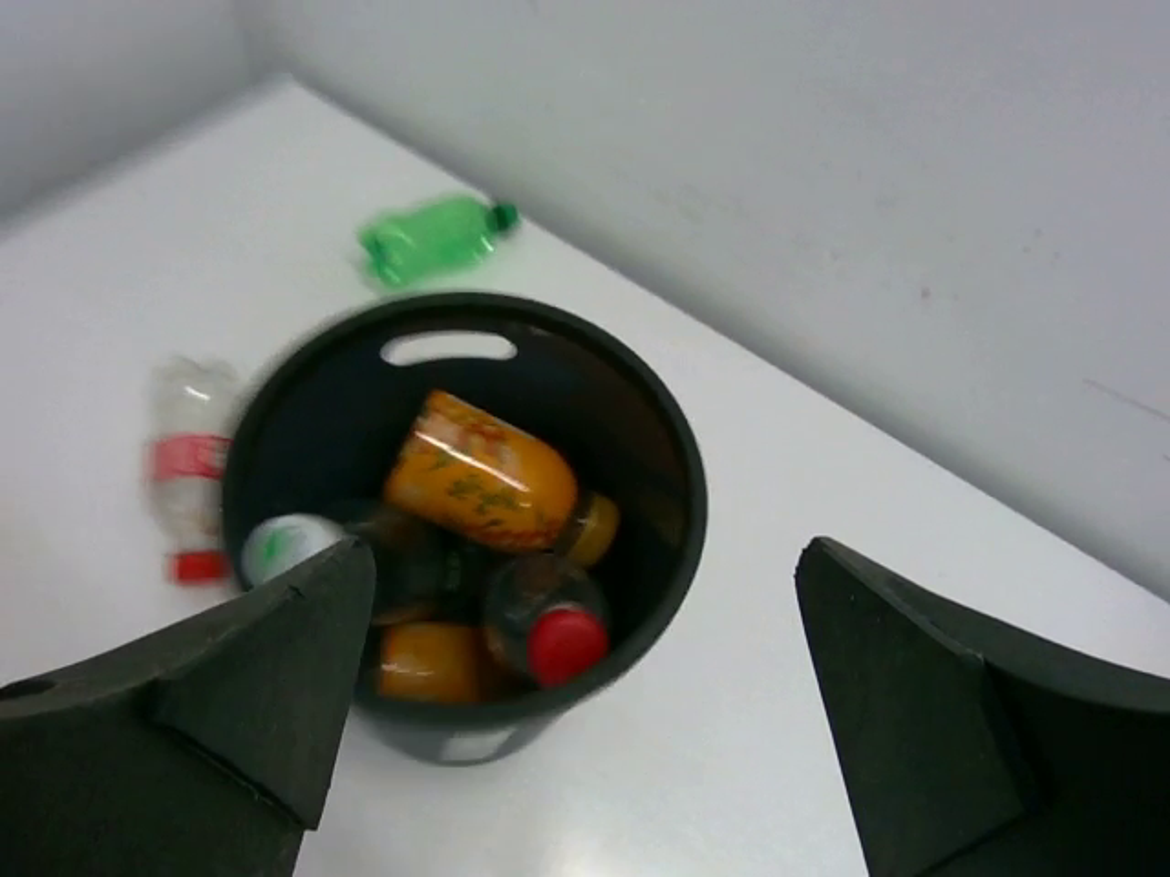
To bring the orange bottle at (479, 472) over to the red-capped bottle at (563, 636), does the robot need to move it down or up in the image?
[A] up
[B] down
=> [B]
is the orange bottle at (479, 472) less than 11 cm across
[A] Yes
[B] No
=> [A]
